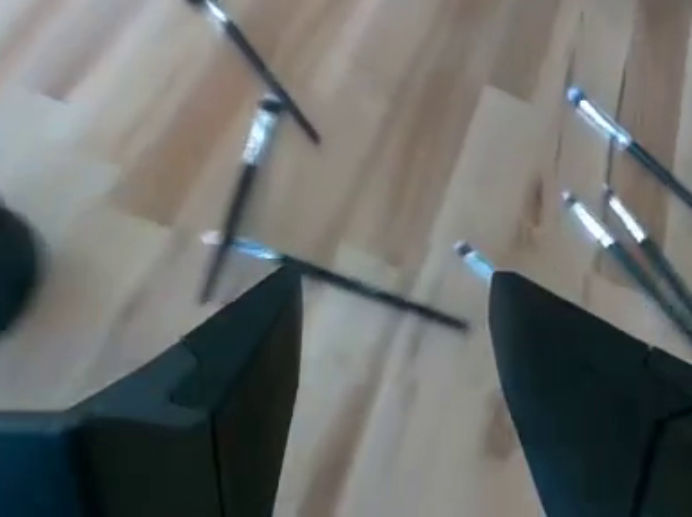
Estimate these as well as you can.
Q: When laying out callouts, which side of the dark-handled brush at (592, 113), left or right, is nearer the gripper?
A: left
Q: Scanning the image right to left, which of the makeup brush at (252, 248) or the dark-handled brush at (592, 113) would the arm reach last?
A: the makeup brush
